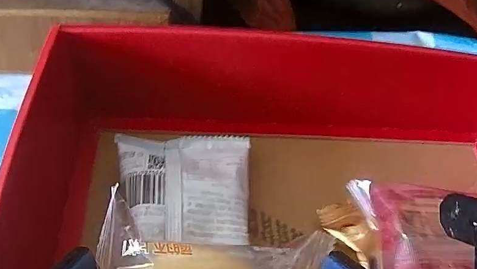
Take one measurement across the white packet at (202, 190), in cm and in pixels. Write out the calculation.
Physical size: about 6.2 cm
Edge pixels: (121, 189), (248, 191)
Size in the image = sqrt((248 - 121)^2 + (191 - 189)^2) = 127 px
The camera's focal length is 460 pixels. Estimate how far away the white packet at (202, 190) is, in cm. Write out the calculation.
Distance = focal length * physical size / size in the image = 460 * 6.2 / 127 = 22.5 cm
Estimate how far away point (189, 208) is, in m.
0.209
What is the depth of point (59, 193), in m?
0.216
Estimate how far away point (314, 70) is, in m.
0.240
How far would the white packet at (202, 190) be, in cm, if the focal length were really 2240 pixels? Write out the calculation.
Distance = focal length * physical size / size in the image = 2240 * 6.2 / 127 = 109.4 cm
